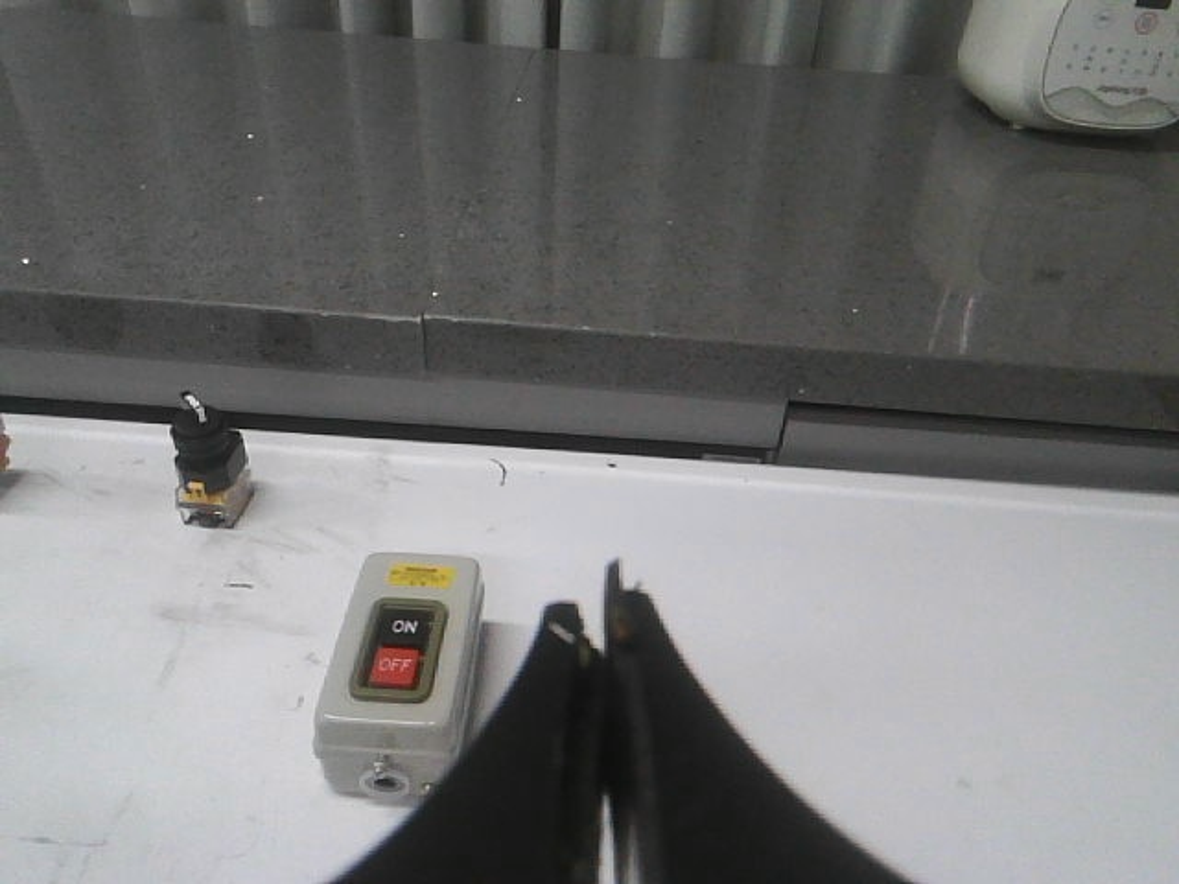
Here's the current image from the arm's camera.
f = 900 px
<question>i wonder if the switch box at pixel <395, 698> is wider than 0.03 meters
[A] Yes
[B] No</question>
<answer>A</answer>
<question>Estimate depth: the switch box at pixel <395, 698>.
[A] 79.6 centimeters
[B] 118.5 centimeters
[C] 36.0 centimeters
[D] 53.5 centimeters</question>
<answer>C</answer>
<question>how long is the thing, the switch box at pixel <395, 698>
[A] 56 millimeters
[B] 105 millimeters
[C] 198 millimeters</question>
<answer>B</answer>
